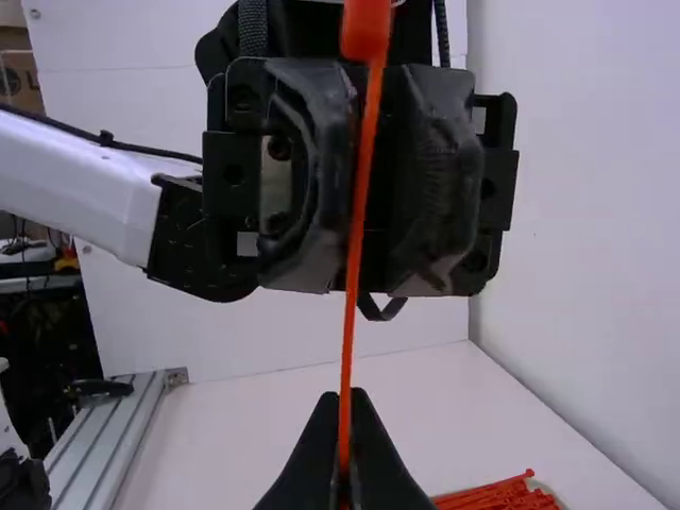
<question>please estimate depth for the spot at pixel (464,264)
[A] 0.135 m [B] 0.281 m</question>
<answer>A</answer>
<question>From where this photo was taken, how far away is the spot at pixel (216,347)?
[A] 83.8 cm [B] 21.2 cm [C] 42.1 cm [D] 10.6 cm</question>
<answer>A</answer>
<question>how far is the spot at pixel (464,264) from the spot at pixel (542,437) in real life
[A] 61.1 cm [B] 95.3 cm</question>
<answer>A</answer>
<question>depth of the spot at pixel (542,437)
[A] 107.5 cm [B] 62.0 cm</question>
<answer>B</answer>
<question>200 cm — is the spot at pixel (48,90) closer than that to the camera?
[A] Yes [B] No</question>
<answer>A</answer>
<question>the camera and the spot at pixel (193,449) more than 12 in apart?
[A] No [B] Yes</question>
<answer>B</answer>
